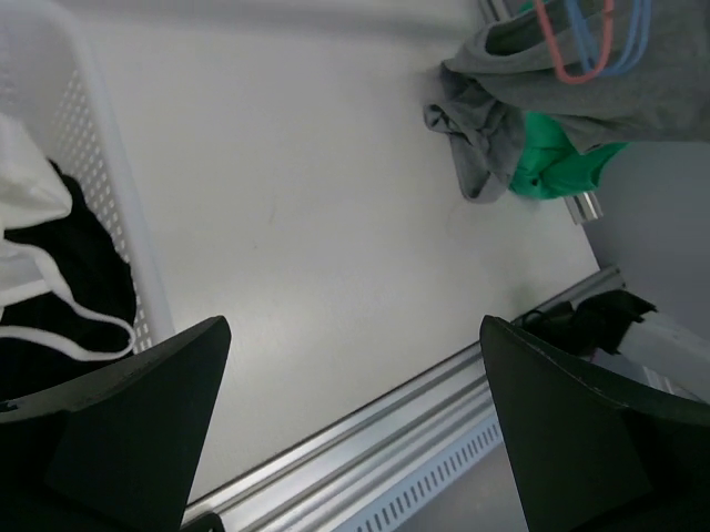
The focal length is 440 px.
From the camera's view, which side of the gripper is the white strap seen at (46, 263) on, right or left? Left
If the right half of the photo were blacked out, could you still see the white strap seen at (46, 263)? Yes
